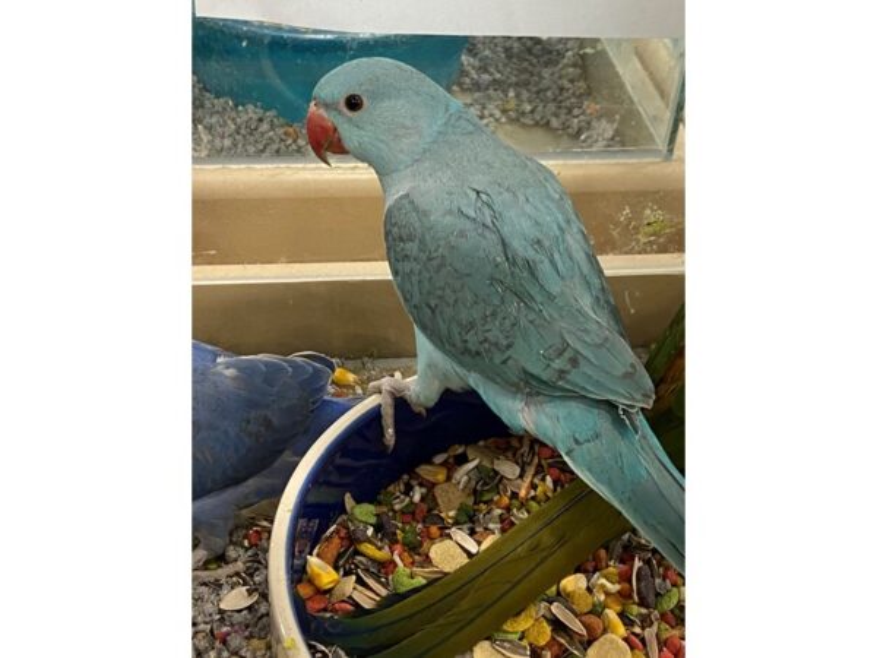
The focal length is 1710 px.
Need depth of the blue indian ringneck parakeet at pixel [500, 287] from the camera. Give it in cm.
Close to 74.2 centimetres.
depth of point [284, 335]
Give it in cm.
About 77.9 centimetres.
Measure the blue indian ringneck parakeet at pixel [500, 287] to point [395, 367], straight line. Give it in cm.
It's about 6.8 centimetres.
